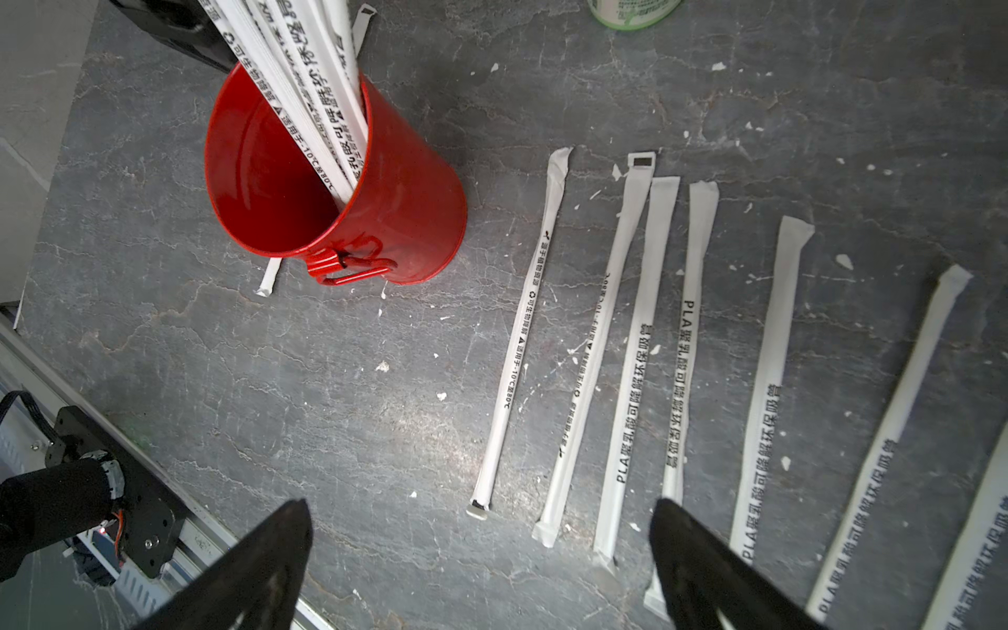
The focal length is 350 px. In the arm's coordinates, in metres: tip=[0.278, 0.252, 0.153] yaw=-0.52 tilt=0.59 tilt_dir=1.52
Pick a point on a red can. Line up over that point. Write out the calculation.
Red can: at (397, 232)
Going straight down, the gripper lands at: (550, 411)
Error right in the image ≈ -0.068 m
Error up in the image ≈ 0.094 m
Image right, in the arm's axes = (cos(yaw), sin(yaw)) = (cos(-0.52), sin(-0.52)) = (0.868, -0.497)
Image up, in the arm's axes = (-sin(yaw), cos(yaw)) = (0.497, 0.868)
Move = error right × image right + error up × image up = -0.068 × (0.868, -0.497) + 0.094 × (0.497, 0.868) = (-0.012, 0.115) m
New position = tip + move = (0.278, 0.252) + (-0.012, 0.115) = (0.266, 0.367) m
Length of the move = √((-0.012)² + 0.115²) = 0.116 m
Already lined up (within 0.02 m)? 0.116 ≥ 0.02, so no
